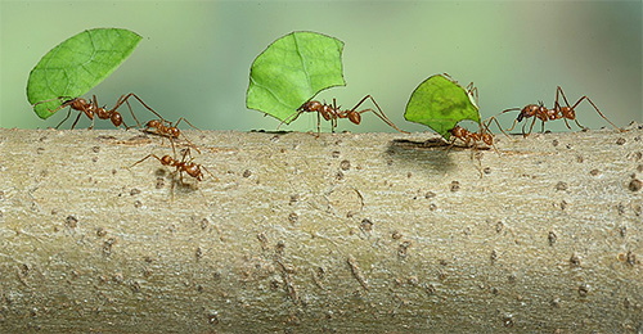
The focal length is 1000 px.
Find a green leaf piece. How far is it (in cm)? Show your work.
Location: (77, 67)
Edge pixels: (28, 99), (130, 31)
Size in pixels = √((130 − 28)² + (99 − 31)²) = 123 px
Actual size ≈ 1.4 cm
Depth = focal length × actual size / size in pixels = 1000 × 1.4 / 123 = 11.4 cm
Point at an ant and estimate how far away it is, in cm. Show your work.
Location: (338, 113)
Edge pixels: (282, 121), (408, 132)
Size in pixels = √((408 − 282)² + (132 − 121)²) = 126 px
Actual size ≈ 1.6 cm
Depth = focal length × actual size / size in pixels = 1000 × 1.6 / 126 = 12.7 cm
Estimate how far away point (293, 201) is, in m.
0.101
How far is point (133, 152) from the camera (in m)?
0.105
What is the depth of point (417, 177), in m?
0.102
